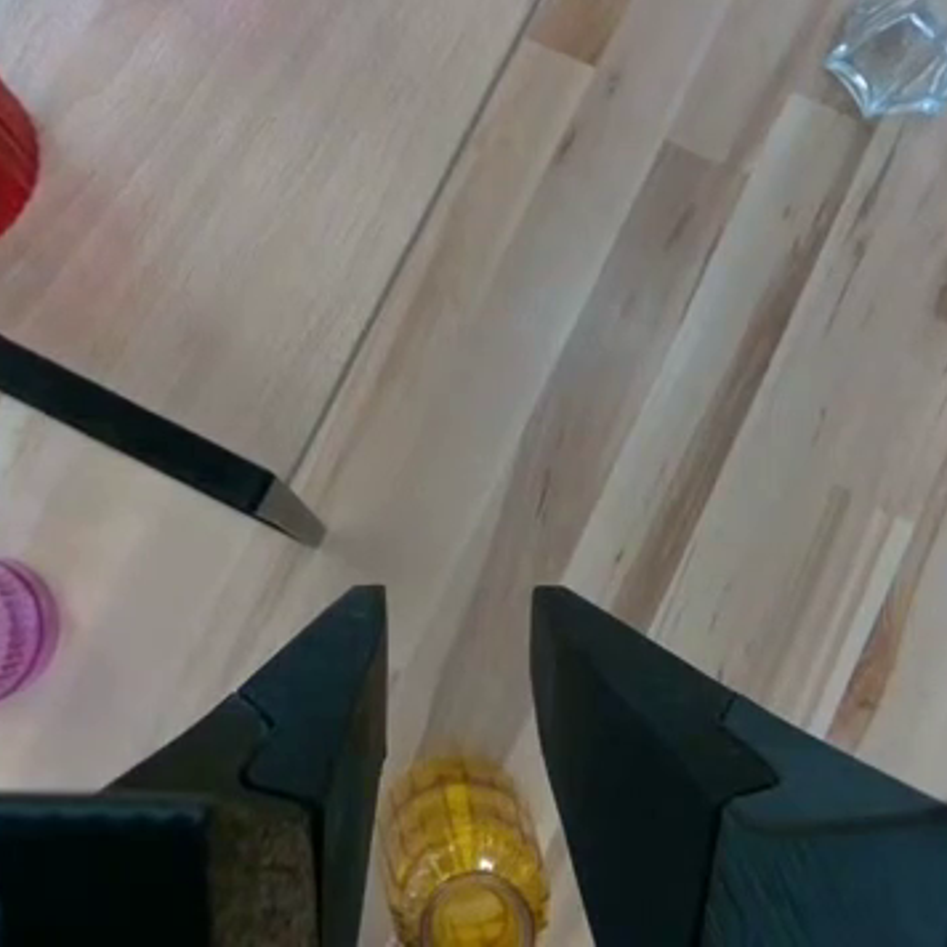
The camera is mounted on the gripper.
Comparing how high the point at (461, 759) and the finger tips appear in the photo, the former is lower.
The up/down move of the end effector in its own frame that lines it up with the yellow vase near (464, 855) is 15.6cm down.
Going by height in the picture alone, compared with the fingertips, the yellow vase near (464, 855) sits lower.
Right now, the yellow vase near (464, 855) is 20.0cm from the gripper tips.
